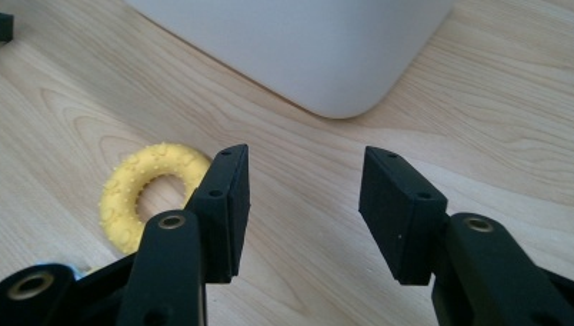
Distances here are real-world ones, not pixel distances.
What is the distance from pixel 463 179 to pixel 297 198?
0.100 meters

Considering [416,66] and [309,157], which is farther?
[416,66]

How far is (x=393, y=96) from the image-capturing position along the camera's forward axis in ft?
0.704

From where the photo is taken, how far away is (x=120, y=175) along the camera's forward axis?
0.610ft

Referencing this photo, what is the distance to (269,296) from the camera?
16.8cm

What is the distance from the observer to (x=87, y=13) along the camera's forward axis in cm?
27.6

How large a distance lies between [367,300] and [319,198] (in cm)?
6.1

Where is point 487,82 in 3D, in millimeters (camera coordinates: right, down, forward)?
(138, -56, 215)

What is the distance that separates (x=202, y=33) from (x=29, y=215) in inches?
6.52

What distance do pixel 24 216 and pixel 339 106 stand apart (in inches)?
8.36

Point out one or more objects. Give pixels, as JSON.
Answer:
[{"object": "ring", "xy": [139, 196]}]

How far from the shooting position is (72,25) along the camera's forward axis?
27.1cm

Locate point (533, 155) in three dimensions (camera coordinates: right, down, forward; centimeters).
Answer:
(15.0, -0.5, 19.1)

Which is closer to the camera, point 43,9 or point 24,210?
point 24,210

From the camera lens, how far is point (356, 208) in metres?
0.184

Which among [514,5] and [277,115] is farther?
[514,5]

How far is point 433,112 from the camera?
0.207 metres

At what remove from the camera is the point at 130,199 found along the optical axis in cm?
18.5
